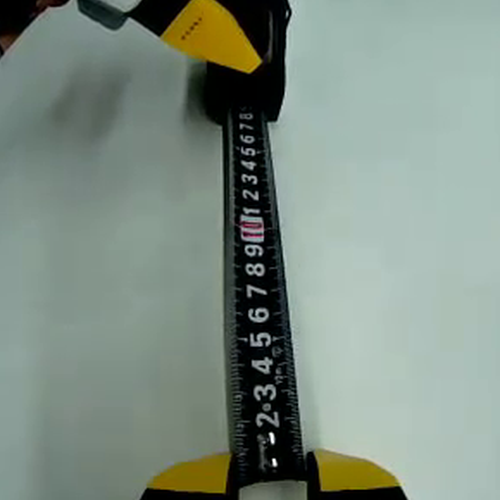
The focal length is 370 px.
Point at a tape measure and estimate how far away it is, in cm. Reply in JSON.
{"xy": [268, 450], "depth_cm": 11.0}
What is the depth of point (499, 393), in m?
0.137
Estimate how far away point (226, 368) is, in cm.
13.1
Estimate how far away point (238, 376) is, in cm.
12.1
